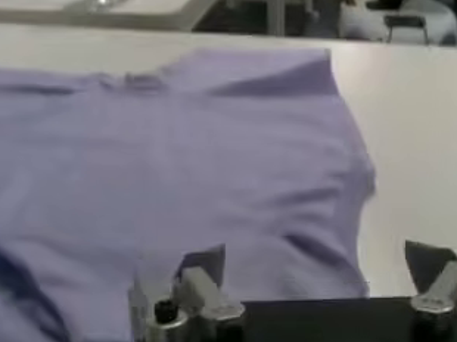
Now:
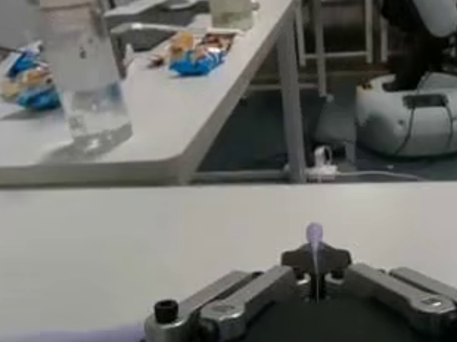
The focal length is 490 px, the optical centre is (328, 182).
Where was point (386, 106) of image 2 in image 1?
[367, 24]
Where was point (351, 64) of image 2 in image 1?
out of view
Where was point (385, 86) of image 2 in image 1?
[368, 4]
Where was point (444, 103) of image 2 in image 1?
[422, 25]
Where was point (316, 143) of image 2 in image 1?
hidden
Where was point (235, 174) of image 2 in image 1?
hidden
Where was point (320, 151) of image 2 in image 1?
hidden
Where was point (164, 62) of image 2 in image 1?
out of view
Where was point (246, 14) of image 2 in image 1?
out of view
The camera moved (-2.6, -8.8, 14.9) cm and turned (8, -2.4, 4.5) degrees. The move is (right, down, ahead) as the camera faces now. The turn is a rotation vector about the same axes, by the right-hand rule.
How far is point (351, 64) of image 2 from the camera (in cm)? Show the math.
Same point in image 1: out of view, so can't triangulate
Depth by eye ≈ 348.7 cm
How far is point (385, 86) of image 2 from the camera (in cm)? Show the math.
Same point in image 1: (368, 4)
Lens distortion: small
With the camera's turn undone = (368, 4) rotated by (-8, 2.4, -4.5) degrees = (376, 74)
Disparity in y = 74 − 86 = -12 px
Pixels from centre = 74 − 182 = -108 px
Depth = (focal length × move down − pixels from centre × move ahead) / disparity = (490 × (-8.8) − (-108) × 14.9) / (-12) = (-4312 − (-1609.2)) / (-12) = -2702.8 / (-12) = 225.2 cm
